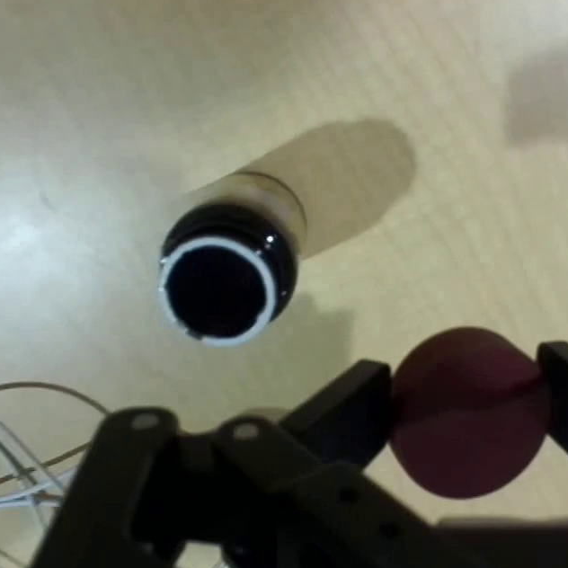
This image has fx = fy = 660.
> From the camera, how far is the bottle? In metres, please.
That's 0.213 m.
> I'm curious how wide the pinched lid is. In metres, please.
It's about 0.037 m across.
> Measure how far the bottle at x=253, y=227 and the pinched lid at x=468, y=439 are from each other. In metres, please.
That's roughly 0.099 m.
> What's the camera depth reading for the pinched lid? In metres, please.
Around 0.159 m.
